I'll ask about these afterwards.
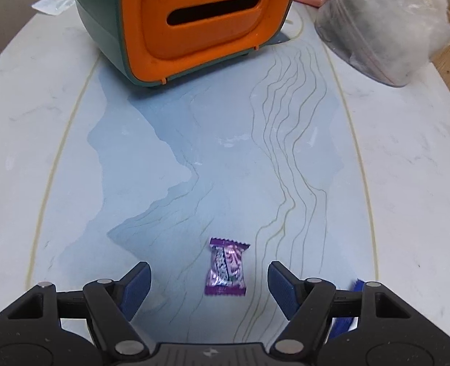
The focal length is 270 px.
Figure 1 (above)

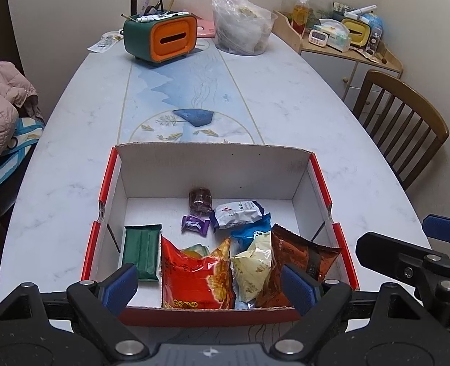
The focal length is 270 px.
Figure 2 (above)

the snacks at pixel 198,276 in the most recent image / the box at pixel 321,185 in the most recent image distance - 19.4cm
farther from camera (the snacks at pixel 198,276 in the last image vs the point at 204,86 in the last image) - The point at 204,86 in the last image
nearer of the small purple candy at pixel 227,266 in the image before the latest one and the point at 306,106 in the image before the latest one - The small purple candy at pixel 227,266 in the image before the latest one
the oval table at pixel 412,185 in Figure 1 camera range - 25.9cm
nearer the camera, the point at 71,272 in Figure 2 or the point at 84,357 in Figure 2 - The point at 84,357 in Figure 2
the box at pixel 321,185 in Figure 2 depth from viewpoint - 34.1cm
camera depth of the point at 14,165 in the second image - 80.2cm
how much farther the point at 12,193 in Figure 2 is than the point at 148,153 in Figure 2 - 38.1cm
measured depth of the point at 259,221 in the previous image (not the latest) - 21.2cm
